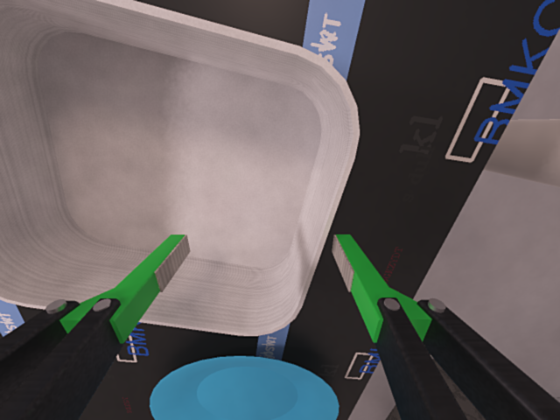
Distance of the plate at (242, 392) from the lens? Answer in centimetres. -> Close to 27.9 cm.
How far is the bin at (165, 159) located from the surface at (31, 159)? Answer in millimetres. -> Looks like 84 mm.
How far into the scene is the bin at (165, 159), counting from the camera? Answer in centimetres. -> The depth is 15.5 cm.
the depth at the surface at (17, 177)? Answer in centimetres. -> It's 13.2 cm away.
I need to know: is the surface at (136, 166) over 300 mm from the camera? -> No
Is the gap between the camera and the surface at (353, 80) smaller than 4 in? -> No
